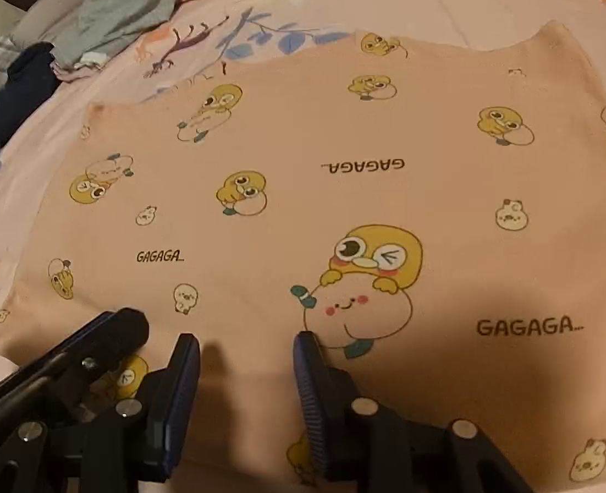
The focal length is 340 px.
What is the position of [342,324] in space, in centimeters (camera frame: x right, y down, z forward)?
(1.3, 2.5, 10.7)

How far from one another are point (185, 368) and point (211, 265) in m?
0.05

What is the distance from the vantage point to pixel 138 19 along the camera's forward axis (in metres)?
0.44

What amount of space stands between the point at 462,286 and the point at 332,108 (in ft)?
0.35

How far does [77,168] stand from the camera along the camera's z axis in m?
0.20

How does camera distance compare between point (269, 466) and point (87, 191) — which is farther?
point (87, 191)

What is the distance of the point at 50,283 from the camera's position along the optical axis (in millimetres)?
166

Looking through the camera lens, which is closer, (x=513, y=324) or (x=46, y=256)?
(x=513, y=324)

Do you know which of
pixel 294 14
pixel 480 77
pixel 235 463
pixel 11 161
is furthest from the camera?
pixel 11 161

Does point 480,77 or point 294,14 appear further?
point 294,14

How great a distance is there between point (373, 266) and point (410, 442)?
59 millimetres

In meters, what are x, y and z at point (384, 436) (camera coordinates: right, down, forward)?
(0.020, 0.042, 0.066)

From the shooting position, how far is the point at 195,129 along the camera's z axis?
7.37 inches

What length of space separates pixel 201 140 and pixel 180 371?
0.14 metres

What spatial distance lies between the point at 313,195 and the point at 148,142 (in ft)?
0.43

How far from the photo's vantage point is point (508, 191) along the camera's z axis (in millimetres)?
106

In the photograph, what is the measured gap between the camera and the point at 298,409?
9.9cm

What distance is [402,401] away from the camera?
8.9cm

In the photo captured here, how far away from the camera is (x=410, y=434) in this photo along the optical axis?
72mm

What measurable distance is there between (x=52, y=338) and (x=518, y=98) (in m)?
0.27

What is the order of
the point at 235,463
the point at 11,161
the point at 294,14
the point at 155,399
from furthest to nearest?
the point at 11,161 → the point at 294,14 → the point at 235,463 → the point at 155,399

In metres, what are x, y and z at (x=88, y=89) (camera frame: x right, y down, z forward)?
(-0.292, -0.228, 0.368)

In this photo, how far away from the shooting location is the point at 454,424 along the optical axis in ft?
0.23
